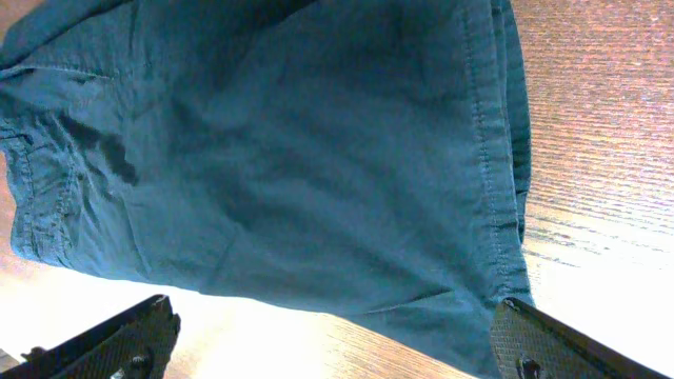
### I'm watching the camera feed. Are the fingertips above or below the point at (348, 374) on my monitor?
above

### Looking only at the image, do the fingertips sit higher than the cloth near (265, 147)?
no

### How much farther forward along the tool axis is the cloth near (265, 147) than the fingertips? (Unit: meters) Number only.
0.130

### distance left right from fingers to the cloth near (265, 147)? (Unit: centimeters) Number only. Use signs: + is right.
-4.3

